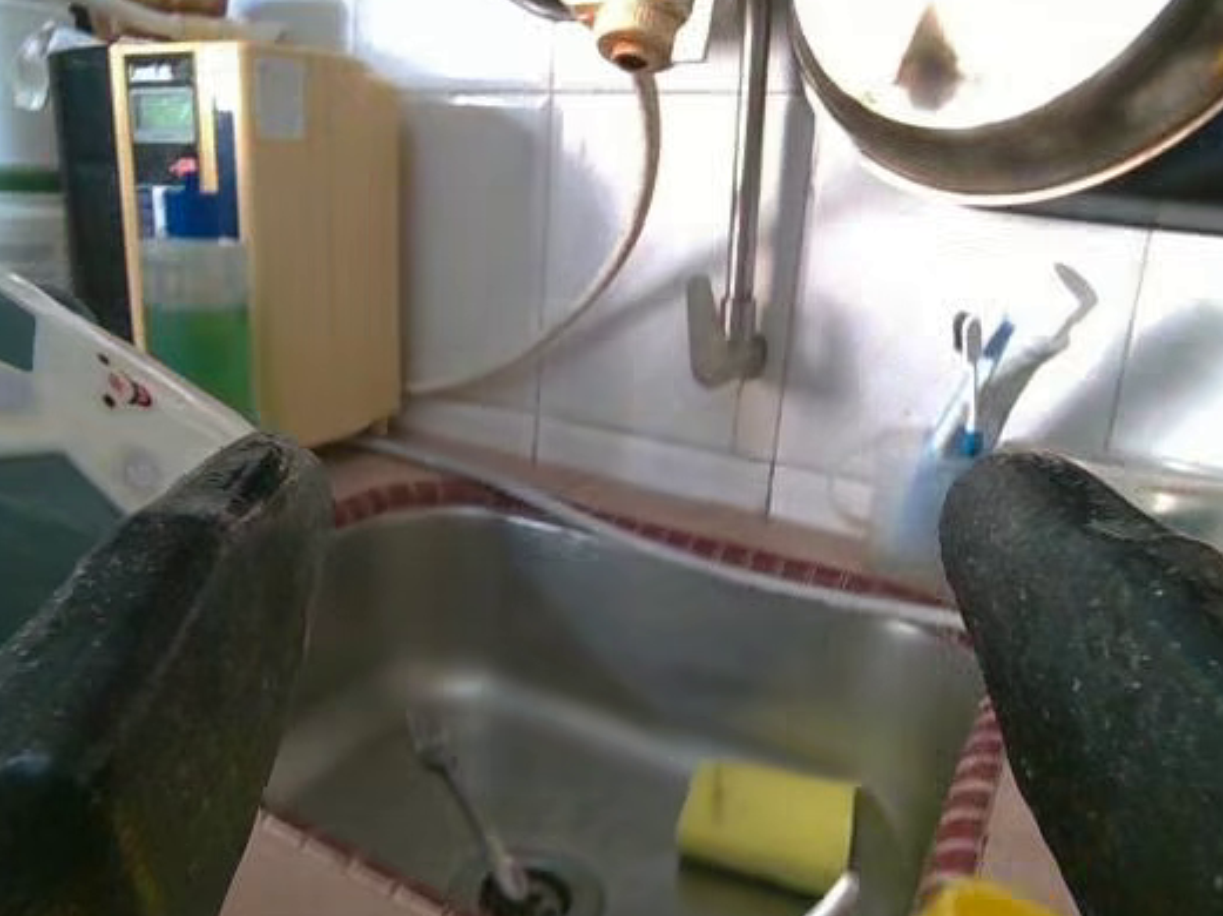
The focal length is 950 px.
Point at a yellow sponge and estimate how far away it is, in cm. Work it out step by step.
Pixel: (761, 823)
Edge pixels: (683, 807), (851, 843)
Size in pixels = √((851 - 683)² + (843 - 807)²) = 172 px
True size ≈ 9.4 cm
Distance from the camera = focal length × true size / size in pixels = 950 × 9.4 / 172 = 51.9 cm
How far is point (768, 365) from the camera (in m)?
0.621
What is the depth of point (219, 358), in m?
0.544
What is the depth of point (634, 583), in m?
0.602
